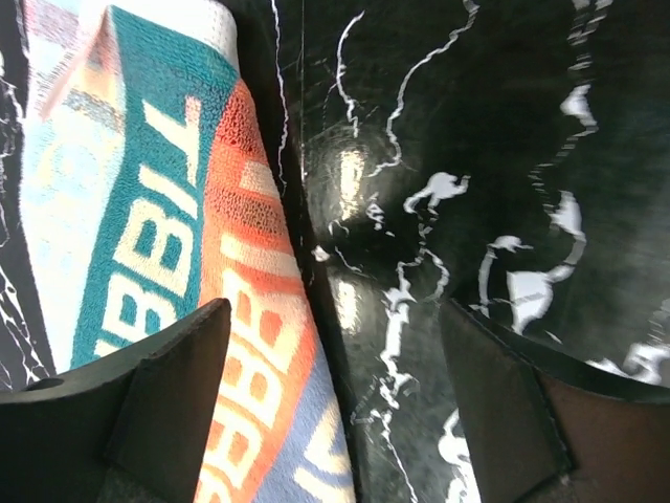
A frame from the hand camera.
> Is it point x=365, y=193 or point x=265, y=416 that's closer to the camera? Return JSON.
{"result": "point x=365, y=193"}
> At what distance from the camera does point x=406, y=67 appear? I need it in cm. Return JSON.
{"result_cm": 13.6}
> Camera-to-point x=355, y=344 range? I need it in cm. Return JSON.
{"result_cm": 17.6}
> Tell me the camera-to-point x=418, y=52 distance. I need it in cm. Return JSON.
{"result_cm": 13.4}
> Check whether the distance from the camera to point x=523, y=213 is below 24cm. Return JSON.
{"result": true}
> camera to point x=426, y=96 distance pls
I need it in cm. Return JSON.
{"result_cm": 13.7}
